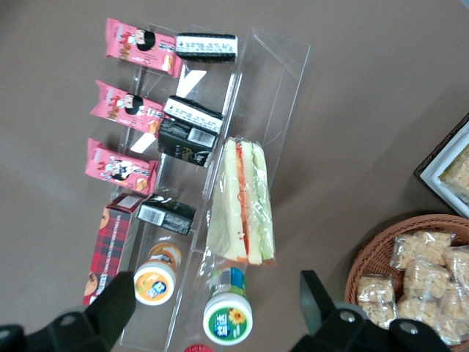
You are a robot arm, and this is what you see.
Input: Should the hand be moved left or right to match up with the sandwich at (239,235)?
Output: right
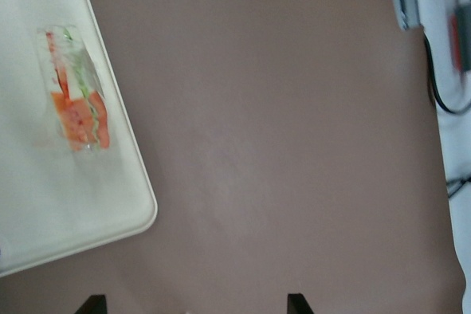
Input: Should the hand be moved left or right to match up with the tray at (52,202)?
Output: left
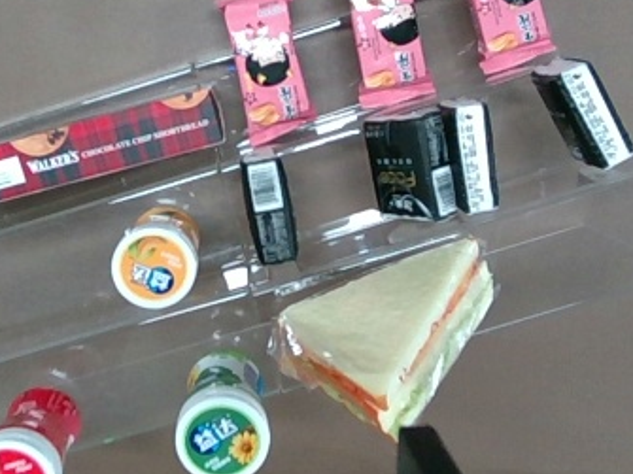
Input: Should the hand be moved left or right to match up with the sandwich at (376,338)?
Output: right
